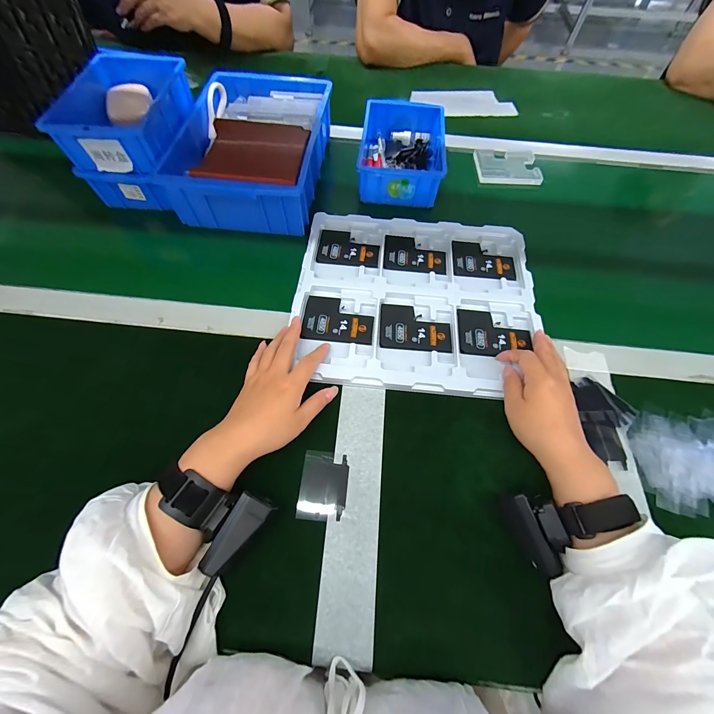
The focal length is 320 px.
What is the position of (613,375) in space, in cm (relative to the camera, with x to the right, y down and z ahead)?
(31.9, 2.3, 39.3)

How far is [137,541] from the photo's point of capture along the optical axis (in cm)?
24.3

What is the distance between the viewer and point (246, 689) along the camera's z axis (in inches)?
8.06

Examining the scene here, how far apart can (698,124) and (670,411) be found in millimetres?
769

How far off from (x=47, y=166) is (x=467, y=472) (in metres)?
1.086

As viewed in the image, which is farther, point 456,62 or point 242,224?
point 456,62

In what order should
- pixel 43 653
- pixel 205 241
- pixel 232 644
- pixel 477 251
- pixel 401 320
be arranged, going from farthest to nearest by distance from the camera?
pixel 205 241 > pixel 477 251 > pixel 401 320 > pixel 232 644 > pixel 43 653

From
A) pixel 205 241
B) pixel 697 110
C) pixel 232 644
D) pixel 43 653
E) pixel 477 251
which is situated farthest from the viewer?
pixel 697 110

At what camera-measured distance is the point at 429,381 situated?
1.211ft

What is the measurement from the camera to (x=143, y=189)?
1.595 feet

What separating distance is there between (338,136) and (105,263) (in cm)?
52.9

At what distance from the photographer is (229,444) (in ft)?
0.967

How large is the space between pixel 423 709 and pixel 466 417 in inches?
9.38

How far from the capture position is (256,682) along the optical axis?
0.688 feet

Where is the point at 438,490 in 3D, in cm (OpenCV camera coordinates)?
(8.4, 13.9, 32.7)

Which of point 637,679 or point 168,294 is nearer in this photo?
point 637,679

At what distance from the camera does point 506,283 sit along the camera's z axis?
45.0 cm

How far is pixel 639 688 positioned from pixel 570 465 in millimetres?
150

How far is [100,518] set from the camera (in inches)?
9.59

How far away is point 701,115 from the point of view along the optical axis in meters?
0.710

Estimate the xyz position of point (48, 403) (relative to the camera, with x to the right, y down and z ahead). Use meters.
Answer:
(-0.344, 0.052, 0.352)

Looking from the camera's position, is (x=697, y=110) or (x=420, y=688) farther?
(x=697, y=110)

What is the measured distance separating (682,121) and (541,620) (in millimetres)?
1022
